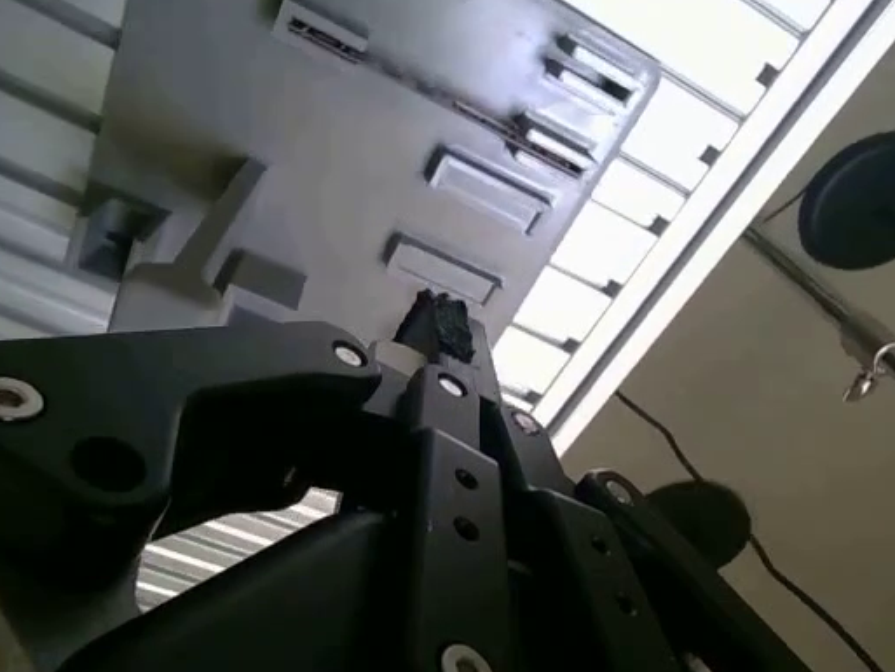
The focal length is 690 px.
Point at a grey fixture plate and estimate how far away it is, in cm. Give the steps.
Location: (208, 91)
Endpoints: (124, 32), (578, 207)
Size in the image = √((578 - 124)² + (207 - 32)²) = 487 px
Actual size ≈ 21.4 cm
Depth = focal length · actual size / size in the image = 690 · 21.4 / 487 = 30.3 cm
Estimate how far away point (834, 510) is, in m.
1.57
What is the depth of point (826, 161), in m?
1.11
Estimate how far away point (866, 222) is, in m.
1.15
